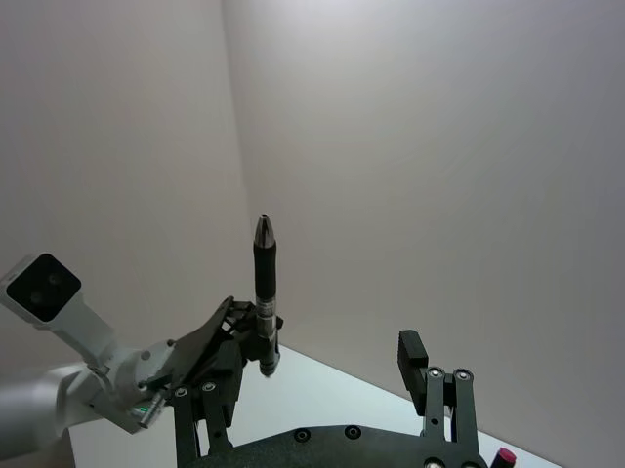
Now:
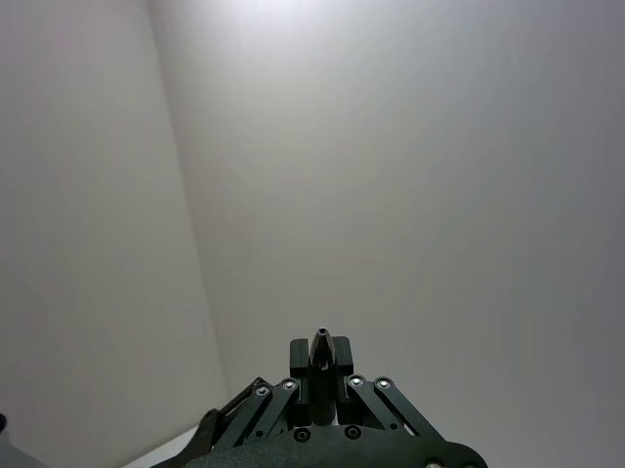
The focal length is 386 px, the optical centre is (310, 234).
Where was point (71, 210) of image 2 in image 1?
[134, 143]
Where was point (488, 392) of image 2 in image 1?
[494, 337]
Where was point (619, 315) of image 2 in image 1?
out of view
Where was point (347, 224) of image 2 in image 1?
[379, 171]
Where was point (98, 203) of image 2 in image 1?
[157, 139]
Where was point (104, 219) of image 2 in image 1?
[161, 154]
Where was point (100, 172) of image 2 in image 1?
[160, 110]
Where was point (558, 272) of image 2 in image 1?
[573, 226]
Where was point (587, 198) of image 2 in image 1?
[612, 153]
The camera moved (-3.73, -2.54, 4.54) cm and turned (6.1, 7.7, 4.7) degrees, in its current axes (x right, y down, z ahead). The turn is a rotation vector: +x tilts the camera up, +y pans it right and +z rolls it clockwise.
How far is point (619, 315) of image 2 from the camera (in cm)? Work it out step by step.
Match in image 1: out of view, so can't triangulate
Estimated depth ~ 39.6 cm
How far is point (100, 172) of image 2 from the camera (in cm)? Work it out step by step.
Match in image 1: (160, 110)
Lens distortion: small
Corrected for the turn = (160, 110) rotated by (-6.1, -7.7, -4.7) degrees = (93, 163)
Parallax in y = 163 - 172 = -9 px, too small to triangulate
Estimated depth ~ 70.9 cm
